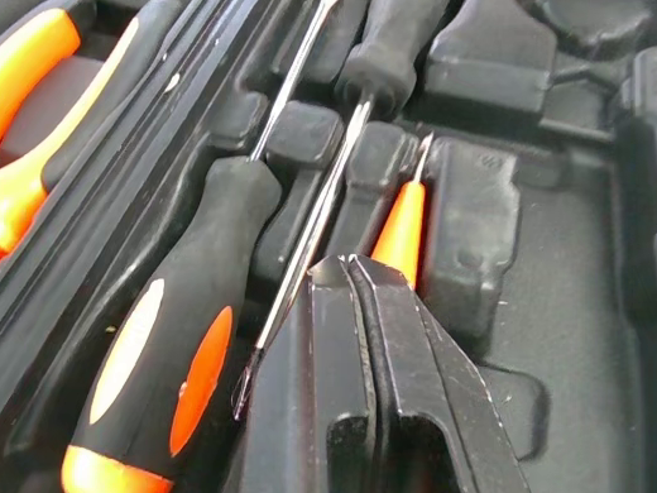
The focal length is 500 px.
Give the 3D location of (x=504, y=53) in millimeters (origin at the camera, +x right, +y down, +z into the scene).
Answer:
(51, -56, 146)

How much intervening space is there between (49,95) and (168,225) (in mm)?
68

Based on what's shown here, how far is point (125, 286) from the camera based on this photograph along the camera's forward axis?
0.364ft

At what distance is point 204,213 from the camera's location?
4.70 inches

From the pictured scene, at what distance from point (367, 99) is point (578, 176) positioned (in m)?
0.06

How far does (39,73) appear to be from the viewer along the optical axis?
152 mm

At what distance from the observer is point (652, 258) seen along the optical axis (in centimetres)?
11.7

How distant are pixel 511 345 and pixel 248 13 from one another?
0.394 feet

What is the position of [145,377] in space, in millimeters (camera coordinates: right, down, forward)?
(-35, 25, 95)

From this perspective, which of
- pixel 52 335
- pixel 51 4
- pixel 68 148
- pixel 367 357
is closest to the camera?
pixel 367 357

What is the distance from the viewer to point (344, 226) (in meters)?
0.12

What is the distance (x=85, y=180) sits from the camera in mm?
119

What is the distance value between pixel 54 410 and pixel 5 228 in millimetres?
46

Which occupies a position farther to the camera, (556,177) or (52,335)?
(556,177)

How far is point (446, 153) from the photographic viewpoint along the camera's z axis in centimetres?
12.7

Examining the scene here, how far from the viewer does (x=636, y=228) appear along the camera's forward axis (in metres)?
0.13

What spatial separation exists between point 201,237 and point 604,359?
9.8 centimetres

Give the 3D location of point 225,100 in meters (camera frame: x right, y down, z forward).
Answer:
(-0.029, -0.041, 0.140)

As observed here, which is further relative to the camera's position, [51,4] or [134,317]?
[51,4]

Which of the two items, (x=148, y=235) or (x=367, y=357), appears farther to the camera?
(x=148, y=235)

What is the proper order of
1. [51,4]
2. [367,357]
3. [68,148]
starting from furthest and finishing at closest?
[51,4] → [68,148] → [367,357]

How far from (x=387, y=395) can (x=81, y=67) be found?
5.73 inches

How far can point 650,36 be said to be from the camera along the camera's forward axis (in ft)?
0.52
